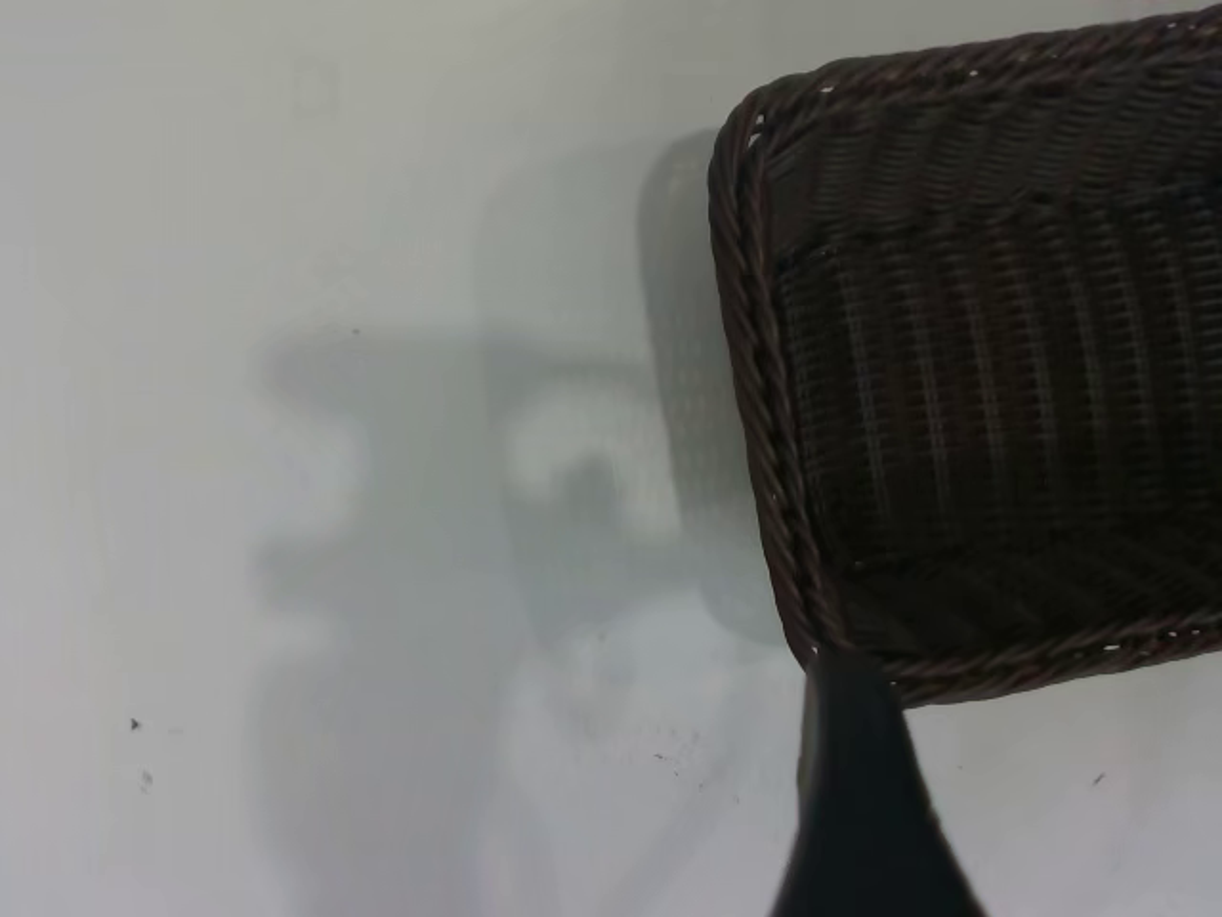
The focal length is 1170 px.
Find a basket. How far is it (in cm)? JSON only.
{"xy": [993, 383], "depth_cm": 45.7}
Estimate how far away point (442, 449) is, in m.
0.45
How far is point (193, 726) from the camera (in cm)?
43.7
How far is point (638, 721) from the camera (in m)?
0.46
